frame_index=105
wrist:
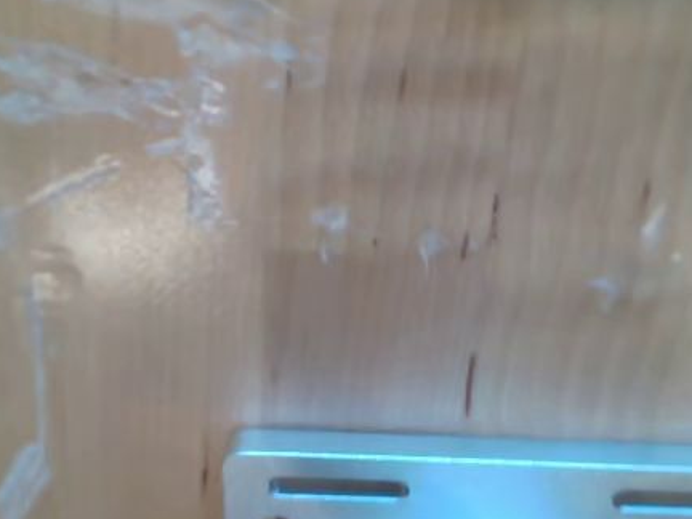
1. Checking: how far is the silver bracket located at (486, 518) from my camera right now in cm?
21.4 cm.
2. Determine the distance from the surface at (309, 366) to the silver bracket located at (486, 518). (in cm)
5.3 cm.
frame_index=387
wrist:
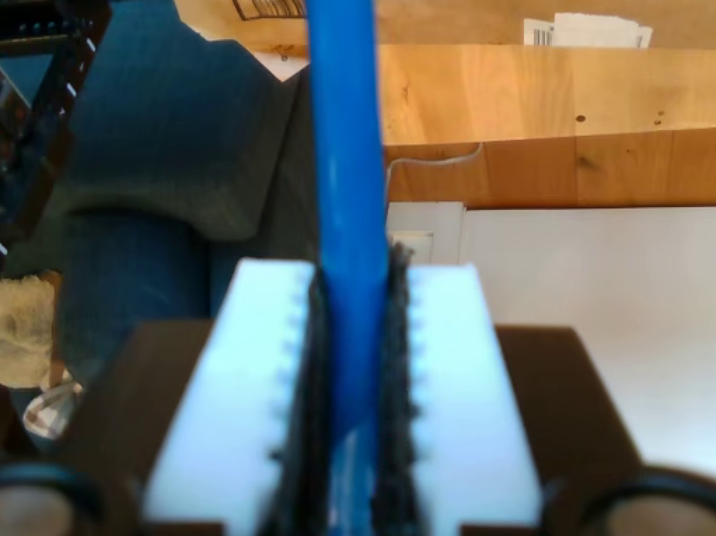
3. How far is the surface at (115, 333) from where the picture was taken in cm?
103.7 cm.
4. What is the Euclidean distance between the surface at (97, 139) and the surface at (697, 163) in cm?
122.7 cm.
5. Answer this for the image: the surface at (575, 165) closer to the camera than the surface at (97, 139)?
No.
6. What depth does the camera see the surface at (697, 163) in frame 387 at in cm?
177.0 cm.
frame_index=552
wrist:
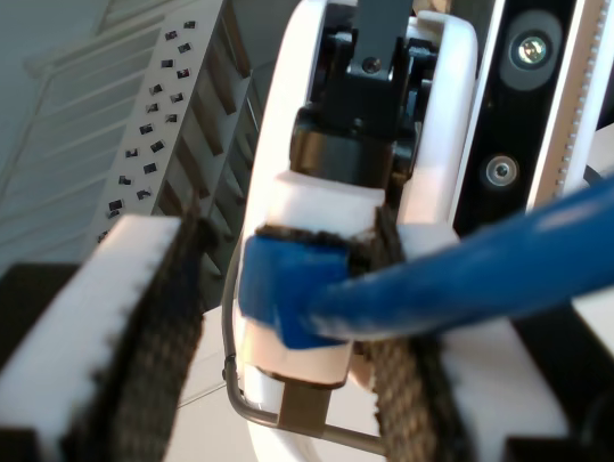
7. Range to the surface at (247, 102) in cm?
440.8 cm.
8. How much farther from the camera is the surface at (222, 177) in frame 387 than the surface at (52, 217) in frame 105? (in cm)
88.7 cm.
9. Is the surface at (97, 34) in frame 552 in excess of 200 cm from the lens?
Yes.
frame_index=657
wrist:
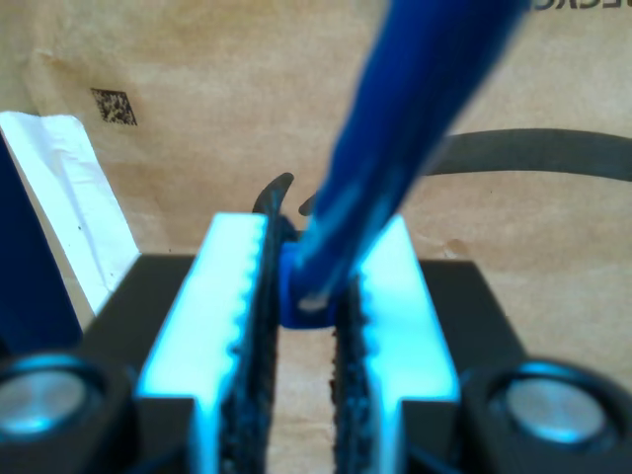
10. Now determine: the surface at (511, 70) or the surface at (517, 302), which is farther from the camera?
The surface at (517, 302).
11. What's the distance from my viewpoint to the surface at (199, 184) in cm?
31.0 cm.
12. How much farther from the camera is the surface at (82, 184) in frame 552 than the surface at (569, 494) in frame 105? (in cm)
313.1 cm.
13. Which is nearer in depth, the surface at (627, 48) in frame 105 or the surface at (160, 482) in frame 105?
The surface at (627, 48) in frame 105.
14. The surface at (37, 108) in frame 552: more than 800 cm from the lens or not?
No.
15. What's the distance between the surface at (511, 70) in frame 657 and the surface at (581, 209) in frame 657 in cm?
9.1 cm.
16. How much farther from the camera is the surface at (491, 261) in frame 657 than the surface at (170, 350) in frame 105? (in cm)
14.8 cm.
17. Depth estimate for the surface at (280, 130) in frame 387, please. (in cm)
125.2 cm.
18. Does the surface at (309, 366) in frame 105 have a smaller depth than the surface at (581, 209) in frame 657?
Yes.
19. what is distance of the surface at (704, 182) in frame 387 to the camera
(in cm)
182.0 cm.
